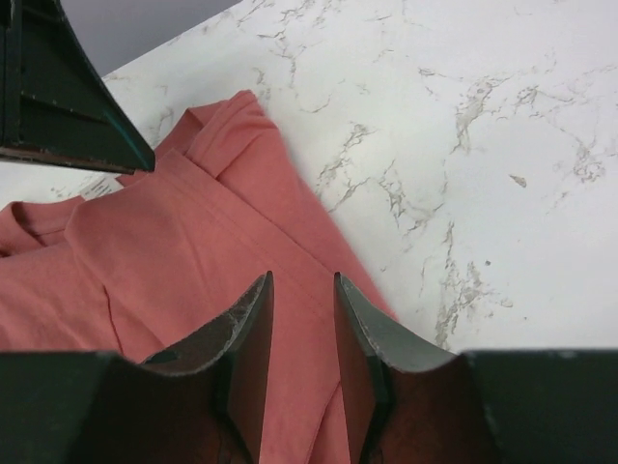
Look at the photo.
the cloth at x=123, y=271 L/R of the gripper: left
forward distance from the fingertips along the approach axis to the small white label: 13.6 cm
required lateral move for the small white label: left
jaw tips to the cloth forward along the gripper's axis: 5.4 cm
